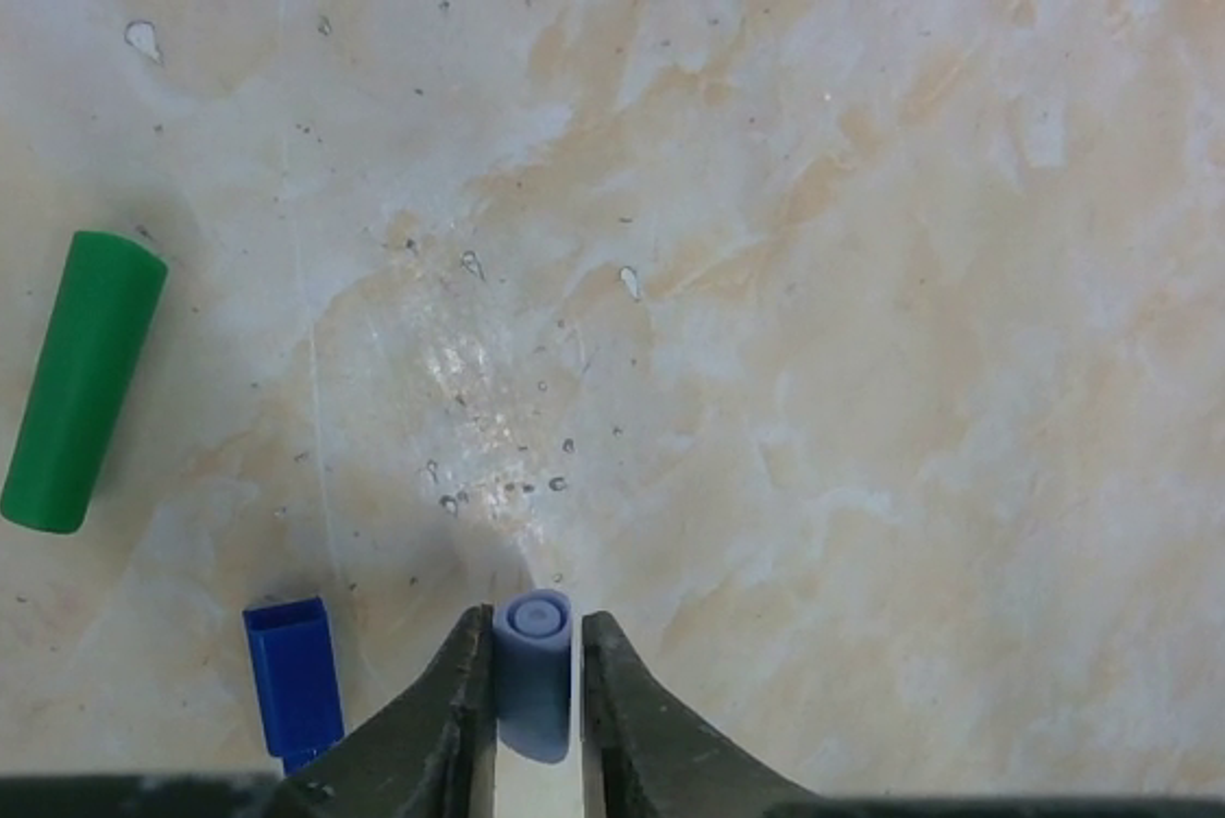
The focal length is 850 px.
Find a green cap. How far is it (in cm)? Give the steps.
Position in the image: (114, 278)
Edges: (29, 527), (126, 237)
Size in pixels = sqrt((126 - 29)^2 + (527 - 237)^2) = 306 px
True size: about 4.2 cm
Distance from the camera = focal length * true size / size in pixels = 850 * 4.2 / 306 = 11.7 cm
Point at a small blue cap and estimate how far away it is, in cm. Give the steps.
Position in the image: (288, 638)
Edges: (259, 693), (334, 679)
Size in pixels = sqrt((334 - 259)^2 + (693 - 679)^2) = 76 px
True size: about 1.2 cm
Distance from the camera = focal length * true size / size in pixels = 850 * 1.2 / 76 = 13.4 cm
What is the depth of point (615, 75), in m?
0.14
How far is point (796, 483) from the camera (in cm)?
18.0
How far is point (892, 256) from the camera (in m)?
0.17
